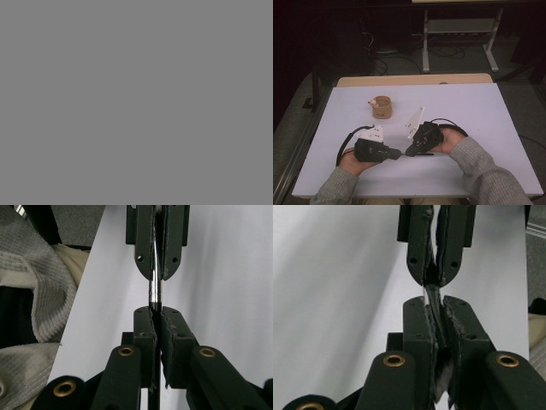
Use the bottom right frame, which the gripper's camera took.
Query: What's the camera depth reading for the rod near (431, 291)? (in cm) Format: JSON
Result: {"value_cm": 10.6}
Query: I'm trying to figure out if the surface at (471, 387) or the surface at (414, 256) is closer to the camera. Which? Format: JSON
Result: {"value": "surface at (471, 387)"}
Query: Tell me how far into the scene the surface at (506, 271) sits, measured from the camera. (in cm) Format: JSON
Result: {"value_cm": 26.5}
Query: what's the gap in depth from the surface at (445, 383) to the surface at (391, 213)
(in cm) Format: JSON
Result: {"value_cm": 20.2}
